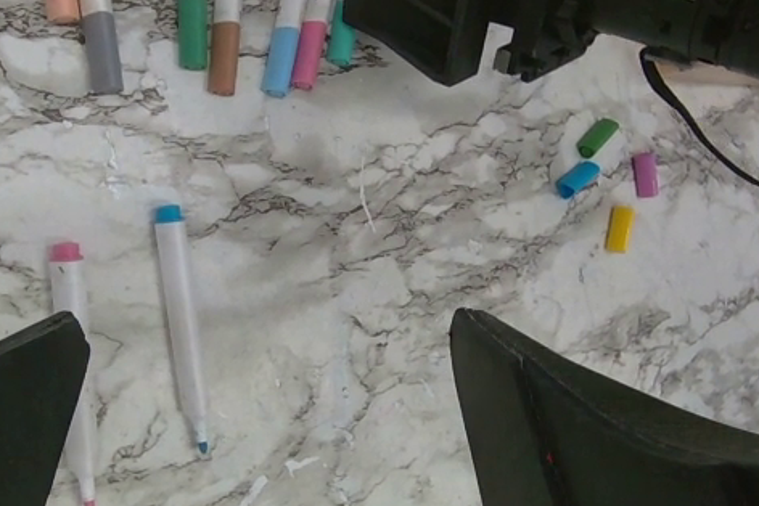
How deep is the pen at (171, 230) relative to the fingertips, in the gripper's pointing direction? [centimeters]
Approx. 9.4 cm
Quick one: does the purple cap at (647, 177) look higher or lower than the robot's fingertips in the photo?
Higher
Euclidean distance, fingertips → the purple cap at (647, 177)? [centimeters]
Approx. 38.3 cm
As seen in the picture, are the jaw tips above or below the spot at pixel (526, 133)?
Below
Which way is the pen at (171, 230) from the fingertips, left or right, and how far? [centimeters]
4.5 cm to the left
